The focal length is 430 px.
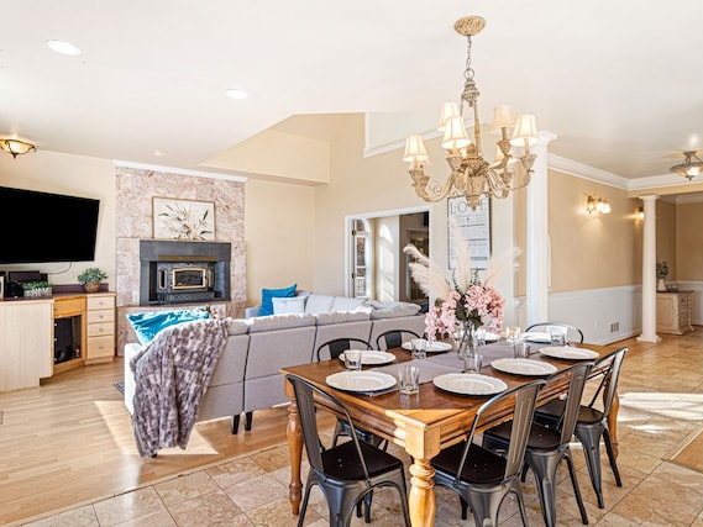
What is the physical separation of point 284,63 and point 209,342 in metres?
2.03

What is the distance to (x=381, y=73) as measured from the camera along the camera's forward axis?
3.07 meters

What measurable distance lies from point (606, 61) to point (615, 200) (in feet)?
15.5

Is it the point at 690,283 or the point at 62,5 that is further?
the point at 690,283

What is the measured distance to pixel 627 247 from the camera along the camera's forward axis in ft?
23.6

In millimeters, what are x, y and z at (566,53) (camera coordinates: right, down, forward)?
(1397, -1365, 2767)

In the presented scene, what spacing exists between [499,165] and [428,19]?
1006 millimetres

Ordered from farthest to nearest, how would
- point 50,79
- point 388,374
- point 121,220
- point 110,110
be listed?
point 121,220
point 110,110
point 50,79
point 388,374

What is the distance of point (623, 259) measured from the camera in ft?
23.2

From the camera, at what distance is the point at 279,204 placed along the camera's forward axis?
7.82m

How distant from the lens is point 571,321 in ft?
19.0

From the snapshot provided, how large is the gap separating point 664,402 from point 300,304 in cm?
435

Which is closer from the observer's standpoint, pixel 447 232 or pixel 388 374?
pixel 388 374

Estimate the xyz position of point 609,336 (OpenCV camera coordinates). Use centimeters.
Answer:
(405, 114, 668)

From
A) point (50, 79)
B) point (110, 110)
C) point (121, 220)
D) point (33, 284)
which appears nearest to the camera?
point (50, 79)

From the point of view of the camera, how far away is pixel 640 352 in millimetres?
6137

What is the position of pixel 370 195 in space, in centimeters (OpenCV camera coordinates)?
(31, -112, 702)

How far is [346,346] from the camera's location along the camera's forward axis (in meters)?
3.00

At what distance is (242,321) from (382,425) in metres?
1.85

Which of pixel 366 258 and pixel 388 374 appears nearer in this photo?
pixel 388 374

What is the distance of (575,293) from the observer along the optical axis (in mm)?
5851

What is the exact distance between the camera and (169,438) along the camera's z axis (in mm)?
2947

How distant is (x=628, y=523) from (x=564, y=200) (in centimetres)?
441
